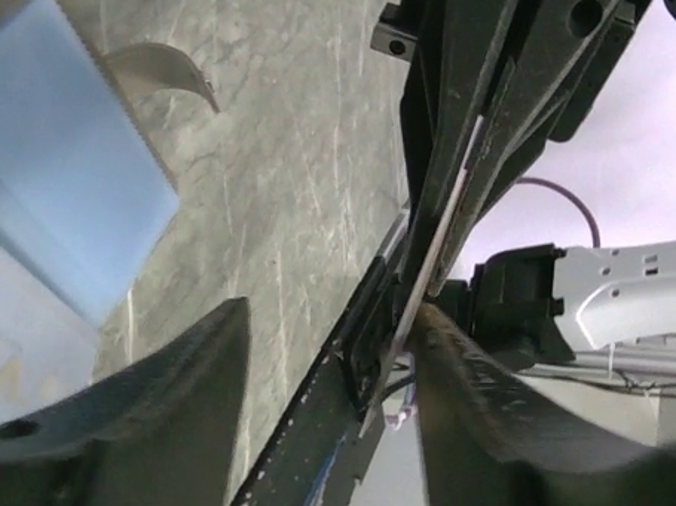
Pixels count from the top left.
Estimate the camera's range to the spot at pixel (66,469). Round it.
0.06 metres
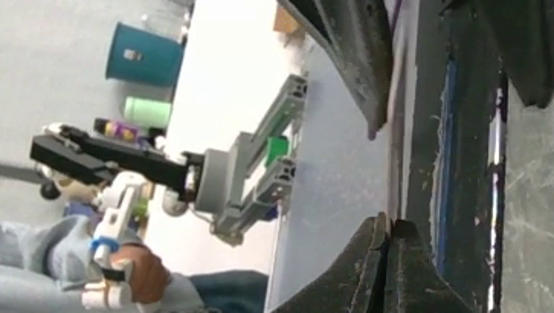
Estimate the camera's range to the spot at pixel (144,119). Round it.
2.88 metres
